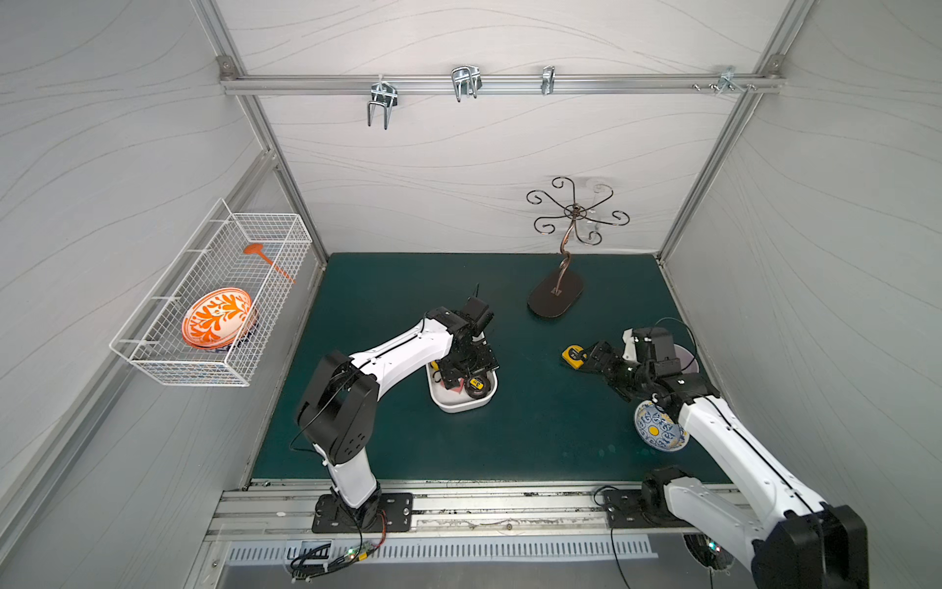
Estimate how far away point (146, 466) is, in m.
0.601
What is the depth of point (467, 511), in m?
0.759
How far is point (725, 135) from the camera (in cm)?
93.0
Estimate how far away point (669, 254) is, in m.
1.245
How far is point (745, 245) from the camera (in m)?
0.896
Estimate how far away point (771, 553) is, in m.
0.418
